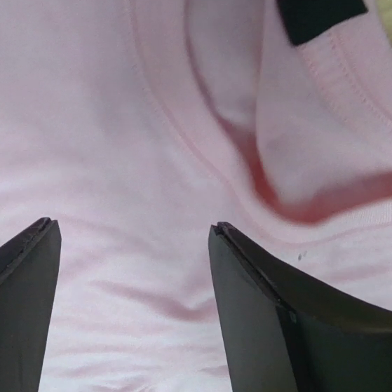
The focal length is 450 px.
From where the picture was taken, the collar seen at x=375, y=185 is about 17 centimeters away.
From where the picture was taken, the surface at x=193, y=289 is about 24 centimeters away.
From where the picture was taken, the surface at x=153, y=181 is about 18 centimeters away.
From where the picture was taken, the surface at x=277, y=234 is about 18 centimeters away.
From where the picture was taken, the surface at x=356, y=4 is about 13 centimeters away.
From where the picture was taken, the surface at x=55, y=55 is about 15 centimeters away.
